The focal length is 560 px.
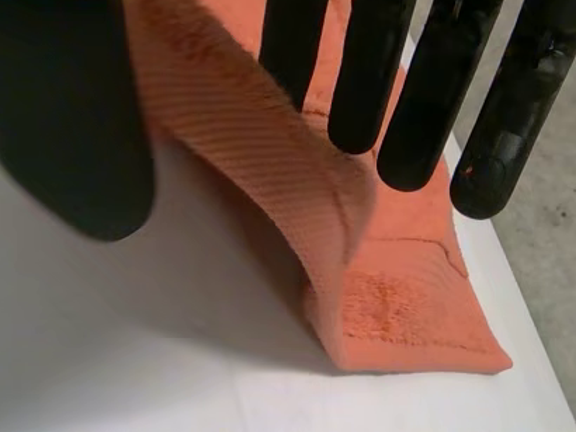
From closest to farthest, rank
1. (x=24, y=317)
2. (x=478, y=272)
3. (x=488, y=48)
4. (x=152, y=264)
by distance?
(x=24, y=317) < (x=152, y=264) < (x=478, y=272) < (x=488, y=48)

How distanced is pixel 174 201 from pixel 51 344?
0.064 metres

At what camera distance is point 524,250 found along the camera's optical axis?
2.096 feet

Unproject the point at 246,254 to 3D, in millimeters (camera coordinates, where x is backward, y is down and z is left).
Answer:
(-196, 14, 14)

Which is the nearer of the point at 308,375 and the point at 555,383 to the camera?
the point at 308,375

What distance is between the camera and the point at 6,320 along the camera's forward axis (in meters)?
0.119

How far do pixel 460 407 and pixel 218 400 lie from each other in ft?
0.633

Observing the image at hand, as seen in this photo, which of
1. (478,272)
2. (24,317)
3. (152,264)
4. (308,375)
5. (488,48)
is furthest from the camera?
(488,48)

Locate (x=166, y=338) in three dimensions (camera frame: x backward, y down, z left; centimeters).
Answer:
(-15.2, 3.4, 3.3)

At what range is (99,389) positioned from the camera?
13.0cm

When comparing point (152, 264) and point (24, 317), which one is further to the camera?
point (152, 264)

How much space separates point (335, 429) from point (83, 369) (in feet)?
0.339

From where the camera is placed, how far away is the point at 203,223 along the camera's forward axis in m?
0.183

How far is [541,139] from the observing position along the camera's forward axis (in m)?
0.644

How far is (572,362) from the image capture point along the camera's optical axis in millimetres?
596

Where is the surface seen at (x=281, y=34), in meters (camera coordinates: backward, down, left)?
(-0.154, -0.050, 0.002)

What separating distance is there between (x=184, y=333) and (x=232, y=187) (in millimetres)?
65

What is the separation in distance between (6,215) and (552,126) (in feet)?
2.102

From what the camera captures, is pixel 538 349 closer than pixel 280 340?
No

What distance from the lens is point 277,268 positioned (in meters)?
0.208

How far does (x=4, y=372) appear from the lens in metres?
0.114

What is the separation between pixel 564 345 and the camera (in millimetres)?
602

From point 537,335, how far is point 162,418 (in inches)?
22.19
